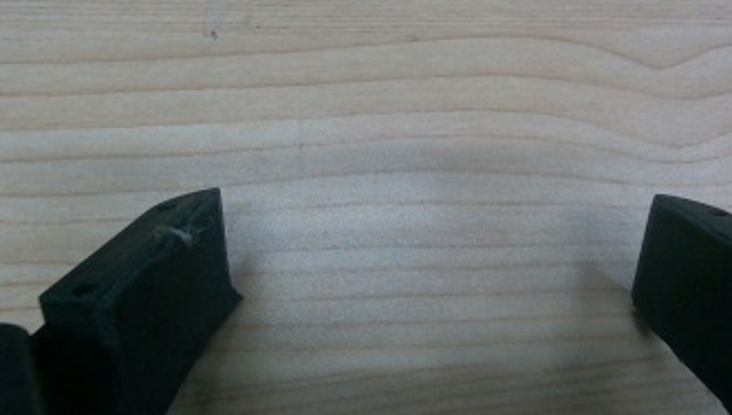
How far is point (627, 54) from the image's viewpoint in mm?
126

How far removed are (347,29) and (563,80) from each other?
2.38 inches

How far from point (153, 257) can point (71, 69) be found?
0.306 feet

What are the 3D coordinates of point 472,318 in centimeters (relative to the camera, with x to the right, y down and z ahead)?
(2.2, 2.3, 9.8)

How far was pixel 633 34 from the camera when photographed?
0.425 feet

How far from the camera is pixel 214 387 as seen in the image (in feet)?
0.31

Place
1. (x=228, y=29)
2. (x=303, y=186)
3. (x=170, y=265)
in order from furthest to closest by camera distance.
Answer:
(x=228, y=29) > (x=303, y=186) > (x=170, y=265)

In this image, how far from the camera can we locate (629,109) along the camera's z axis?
11.9cm

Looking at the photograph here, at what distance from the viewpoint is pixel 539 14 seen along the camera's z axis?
5.26 inches

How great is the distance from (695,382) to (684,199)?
0.04m

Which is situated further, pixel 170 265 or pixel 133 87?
pixel 133 87

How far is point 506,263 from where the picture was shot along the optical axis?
0.10 meters

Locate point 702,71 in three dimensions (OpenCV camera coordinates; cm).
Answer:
(9.0, -3.6, 12.3)

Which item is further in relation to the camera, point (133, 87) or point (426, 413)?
point (133, 87)

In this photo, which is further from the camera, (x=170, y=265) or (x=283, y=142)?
(x=283, y=142)

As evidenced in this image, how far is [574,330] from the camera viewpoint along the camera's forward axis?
0.315ft

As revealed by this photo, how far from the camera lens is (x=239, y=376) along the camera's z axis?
0.10m

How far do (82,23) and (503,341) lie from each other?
0.462 ft

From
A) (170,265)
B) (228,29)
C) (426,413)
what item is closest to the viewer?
(170,265)

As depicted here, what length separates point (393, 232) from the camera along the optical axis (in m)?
0.11

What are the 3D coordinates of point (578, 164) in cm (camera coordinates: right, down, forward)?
(5.1, -1.0, 11.2)

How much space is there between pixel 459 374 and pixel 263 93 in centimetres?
8.3

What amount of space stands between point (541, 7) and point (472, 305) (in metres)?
0.09
